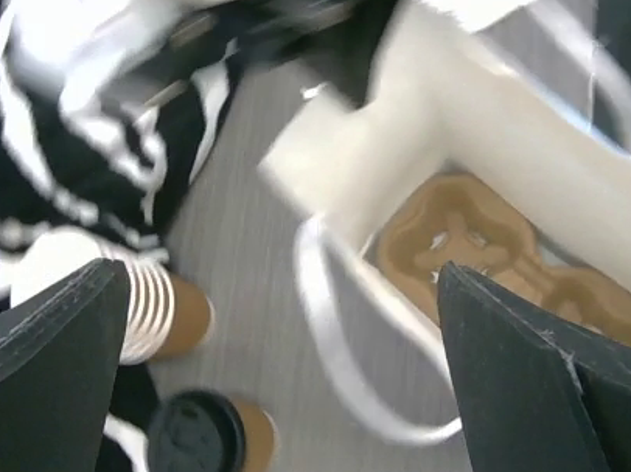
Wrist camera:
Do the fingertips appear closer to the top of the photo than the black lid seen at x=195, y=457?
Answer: yes
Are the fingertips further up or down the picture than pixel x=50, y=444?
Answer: up
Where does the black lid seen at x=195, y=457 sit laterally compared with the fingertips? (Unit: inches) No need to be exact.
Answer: left by 3
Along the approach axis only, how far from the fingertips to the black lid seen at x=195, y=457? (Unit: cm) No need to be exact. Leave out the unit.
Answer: 6
